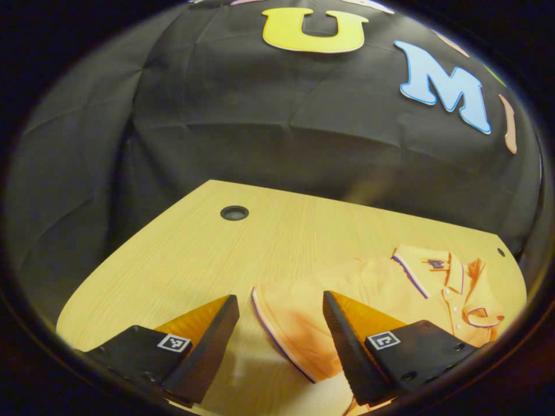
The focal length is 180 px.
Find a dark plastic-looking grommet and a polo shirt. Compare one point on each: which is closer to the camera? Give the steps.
Dark plastic-looking grommet: at (234, 212), depth ≈ 38.4 cm
Polo shirt: at (372, 288), depth ≈ 22.5 cm
Compare the depths: 22.5 < 38.4
Closer: polo shirt
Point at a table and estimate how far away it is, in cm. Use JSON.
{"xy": [187, 260], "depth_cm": 24.3}
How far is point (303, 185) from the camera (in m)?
0.511
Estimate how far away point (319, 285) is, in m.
0.232
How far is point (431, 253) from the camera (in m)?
0.283
